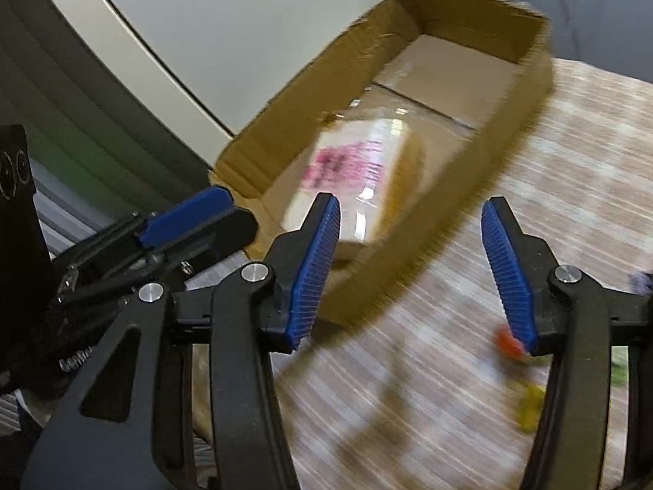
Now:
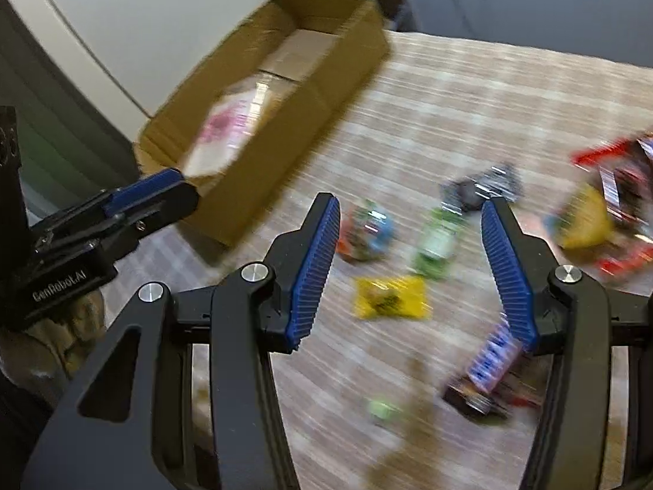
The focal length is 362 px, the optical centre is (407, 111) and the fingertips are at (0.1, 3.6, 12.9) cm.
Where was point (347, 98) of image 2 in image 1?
[509, 145]
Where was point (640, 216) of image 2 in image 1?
out of view
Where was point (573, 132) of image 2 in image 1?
out of view
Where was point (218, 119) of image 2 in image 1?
[331, 156]
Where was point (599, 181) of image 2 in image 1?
out of view
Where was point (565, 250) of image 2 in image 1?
out of view
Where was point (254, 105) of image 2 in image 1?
[390, 148]
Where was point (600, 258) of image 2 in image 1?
out of view
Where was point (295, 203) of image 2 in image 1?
[440, 280]
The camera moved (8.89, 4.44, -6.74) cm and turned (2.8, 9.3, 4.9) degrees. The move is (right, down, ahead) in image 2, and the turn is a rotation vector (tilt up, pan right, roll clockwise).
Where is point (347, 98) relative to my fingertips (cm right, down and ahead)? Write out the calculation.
Same point in image 1: (509, 145)
Lens distortion: small
Corrected for the turn = (509, 145) rotated by (-2.8, -9.3, -4.9) degrees = (451, 155)
Shift in x = 451 - 347 = 104 px
Pixels from centre = 451 - 407 = 44 px
Depth = (focal length · move right - pixels from centre · move ahead) / shift = (362 · 8.89 - 44 · (-6.74)) / 104 = (3218.18 - (-296.56)) / 104 = 3514.74 / 104 = 33.8 cm
Right of the camera = (x - centre x) · depth / focal length = (347 - 407) · 33.8 / 362 = -5.6 cm
Down from the camera = (y - centre y) · depth / focal length = (98 - 111) · 33.8 / 362 = -1.2 cm
From the fingertips = (right, down, depth) - fingertips = (-5.6, -1.2, 33.8) - (0.1, 3.6, 12.9) = (-5.7, -4.8, 20.9) cm
Would closing now pinch that exact spot? no
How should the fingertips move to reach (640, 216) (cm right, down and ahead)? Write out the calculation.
Same point in image 1: out of view, so can't triangulate
Depth by eye ≈ 17.4 cm
Right of the camera ≈ 13.7 cm
Down from the camera ≈ 6.2 cm
From the fingertips = (right, down, depth) - fingertips = (13.7, 6.2, 17.4) - (0.1, 3.6, 12.9) = (13.6, 2.6, 4.5) cm
Would closing now pinch that exact spot? no
